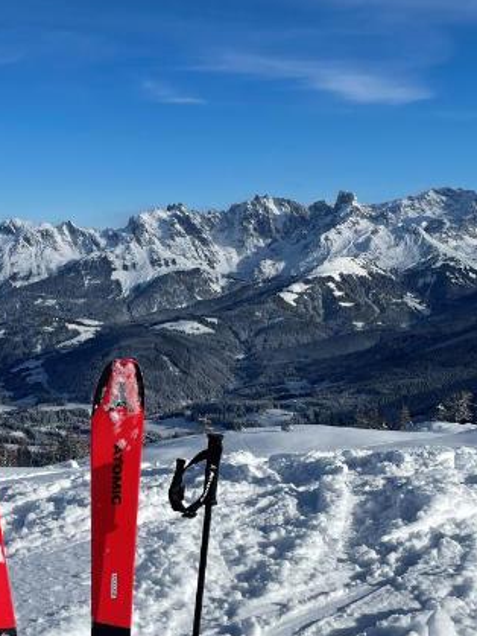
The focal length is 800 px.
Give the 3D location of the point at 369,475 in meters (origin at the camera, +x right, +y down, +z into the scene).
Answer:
(2.66, 3.27, 16.90)

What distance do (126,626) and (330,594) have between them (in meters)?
5.89

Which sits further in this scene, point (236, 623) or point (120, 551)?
point (236, 623)

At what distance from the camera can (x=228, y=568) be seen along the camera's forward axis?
1189 cm

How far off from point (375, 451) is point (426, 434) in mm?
13482

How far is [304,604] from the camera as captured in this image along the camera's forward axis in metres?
10.6

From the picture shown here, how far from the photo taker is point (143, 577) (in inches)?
445

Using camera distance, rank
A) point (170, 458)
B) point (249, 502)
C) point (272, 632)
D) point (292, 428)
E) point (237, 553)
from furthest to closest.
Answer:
point (292, 428) > point (170, 458) > point (249, 502) > point (237, 553) > point (272, 632)

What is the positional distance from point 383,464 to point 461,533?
4.34m

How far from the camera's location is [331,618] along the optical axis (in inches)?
401

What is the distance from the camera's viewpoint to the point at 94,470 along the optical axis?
5.67 meters

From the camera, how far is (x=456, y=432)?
31.1 meters

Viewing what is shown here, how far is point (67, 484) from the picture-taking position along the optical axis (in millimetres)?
17072

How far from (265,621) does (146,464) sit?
11472 millimetres

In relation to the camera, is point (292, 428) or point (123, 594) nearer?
point (123, 594)

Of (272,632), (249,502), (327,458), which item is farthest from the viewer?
(327,458)

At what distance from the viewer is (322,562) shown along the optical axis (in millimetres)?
12164

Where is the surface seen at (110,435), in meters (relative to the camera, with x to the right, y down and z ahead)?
(-0.95, 0.87, 5.78)

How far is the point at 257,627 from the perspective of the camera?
976 cm

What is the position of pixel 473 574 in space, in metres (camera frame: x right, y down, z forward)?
(3.21, 3.56, 11.49)

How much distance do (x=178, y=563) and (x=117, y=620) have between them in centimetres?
630

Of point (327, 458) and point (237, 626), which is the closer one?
point (237, 626)

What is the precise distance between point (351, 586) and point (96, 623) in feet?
20.9
